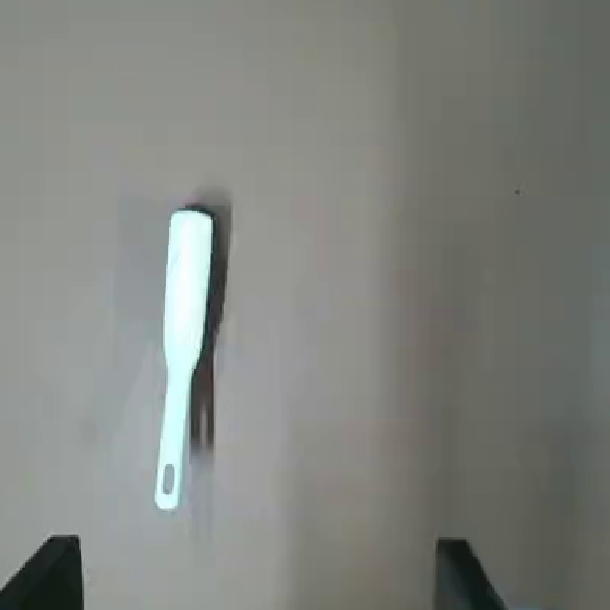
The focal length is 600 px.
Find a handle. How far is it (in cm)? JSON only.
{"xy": [176, 398], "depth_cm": 57.7}
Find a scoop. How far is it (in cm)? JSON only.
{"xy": [190, 235], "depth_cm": 55.8}
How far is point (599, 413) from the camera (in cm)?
62.3
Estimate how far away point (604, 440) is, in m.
0.627
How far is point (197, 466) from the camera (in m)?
0.641
